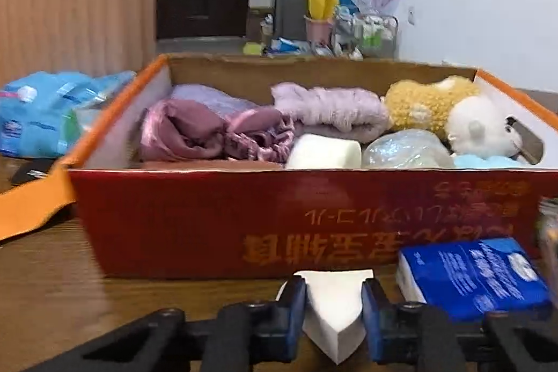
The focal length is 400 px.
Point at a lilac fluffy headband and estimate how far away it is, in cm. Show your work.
Location: (332, 107)
Edge pixels: (271, 91), (388, 121)
Apparent size = √((388 - 271)² + (121 - 91)²) = 121 px
Real size ≈ 10.7 cm
Depth = focal length × real size / apparent size = 400 × 10.7 / 121 = 35.4 cm
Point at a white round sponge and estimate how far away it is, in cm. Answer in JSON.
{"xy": [324, 152], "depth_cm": 21.1}
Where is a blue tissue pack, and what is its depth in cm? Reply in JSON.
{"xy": [474, 278], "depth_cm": 18.7}
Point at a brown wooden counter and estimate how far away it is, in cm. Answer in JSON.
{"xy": [42, 303], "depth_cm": 16.9}
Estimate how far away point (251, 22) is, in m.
4.190
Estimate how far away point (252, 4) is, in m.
4.137
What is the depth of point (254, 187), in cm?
17.4
